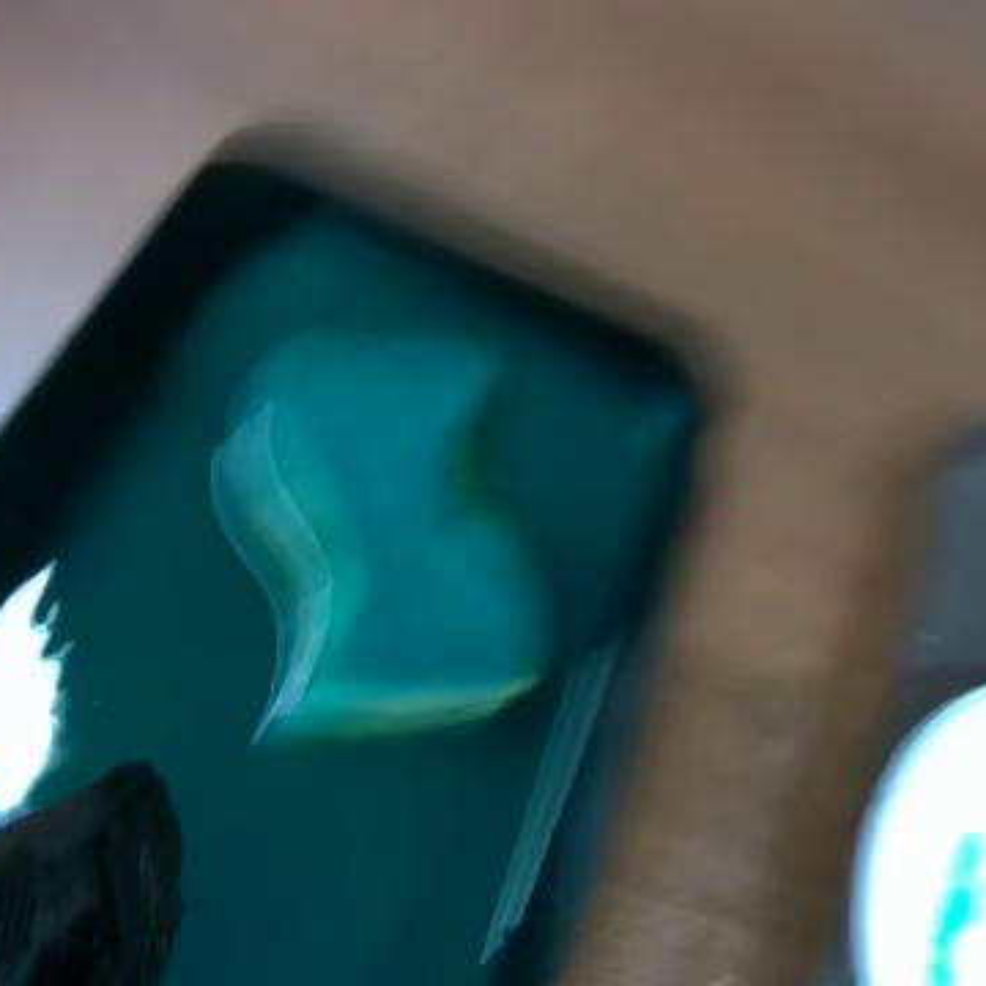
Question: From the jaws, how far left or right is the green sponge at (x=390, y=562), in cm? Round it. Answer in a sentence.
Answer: Taken left-right from the claw, the green sponge at (x=390, y=562) is located 7 cm to the left.

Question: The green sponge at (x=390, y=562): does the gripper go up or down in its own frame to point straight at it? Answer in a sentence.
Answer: To aim directly at the green sponge at (x=390, y=562), the end effector must shift, in its own frame, down.

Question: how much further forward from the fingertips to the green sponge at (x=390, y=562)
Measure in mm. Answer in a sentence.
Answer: The approach depth from the fingertips to the green sponge at (x=390, y=562) is about 171 mm.

